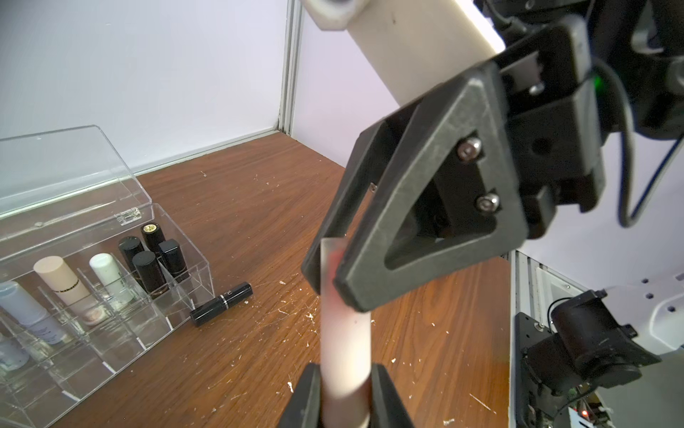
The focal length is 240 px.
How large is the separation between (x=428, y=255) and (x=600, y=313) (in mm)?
377

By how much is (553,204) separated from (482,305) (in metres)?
0.420

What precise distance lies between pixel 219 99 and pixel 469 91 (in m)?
0.619

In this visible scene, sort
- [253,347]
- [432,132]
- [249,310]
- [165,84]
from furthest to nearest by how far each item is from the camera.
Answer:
[165,84], [249,310], [253,347], [432,132]

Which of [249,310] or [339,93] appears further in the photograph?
[339,93]

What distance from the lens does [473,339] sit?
39.2cm

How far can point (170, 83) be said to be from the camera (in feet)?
1.489

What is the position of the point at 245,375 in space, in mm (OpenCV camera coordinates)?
(-111, 153, 276)

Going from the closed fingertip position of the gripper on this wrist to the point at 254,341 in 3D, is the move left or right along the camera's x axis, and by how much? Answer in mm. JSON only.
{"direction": "left", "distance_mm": 111}

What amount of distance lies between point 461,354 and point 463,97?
1.280 feet

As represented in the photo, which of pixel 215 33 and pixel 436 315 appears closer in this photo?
pixel 436 315

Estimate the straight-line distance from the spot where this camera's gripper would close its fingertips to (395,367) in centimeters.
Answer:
27.1

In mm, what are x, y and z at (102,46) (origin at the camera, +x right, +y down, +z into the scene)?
(-356, -259, 357)

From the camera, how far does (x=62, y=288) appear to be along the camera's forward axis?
227 mm

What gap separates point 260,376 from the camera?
0.279 meters

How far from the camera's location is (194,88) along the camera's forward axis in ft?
1.617

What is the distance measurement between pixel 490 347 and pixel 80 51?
74.0 cm

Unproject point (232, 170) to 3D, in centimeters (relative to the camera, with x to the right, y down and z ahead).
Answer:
(-24.3, -12.7, 53.2)

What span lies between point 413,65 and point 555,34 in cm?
4.5

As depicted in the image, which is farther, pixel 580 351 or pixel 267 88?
pixel 267 88

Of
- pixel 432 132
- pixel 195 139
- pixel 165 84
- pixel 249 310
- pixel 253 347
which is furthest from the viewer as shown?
pixel 195 139

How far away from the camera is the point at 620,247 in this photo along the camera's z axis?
0.478 meters

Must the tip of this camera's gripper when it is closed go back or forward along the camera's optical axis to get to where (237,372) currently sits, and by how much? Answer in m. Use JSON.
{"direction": "forward", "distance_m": 0.180}

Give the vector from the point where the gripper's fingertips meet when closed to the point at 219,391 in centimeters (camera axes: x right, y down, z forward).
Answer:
(-13.4, 11.1, 16.5)

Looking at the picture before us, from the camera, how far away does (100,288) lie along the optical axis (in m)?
0.261

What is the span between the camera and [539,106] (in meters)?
0.082

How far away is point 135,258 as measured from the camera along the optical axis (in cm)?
25.4
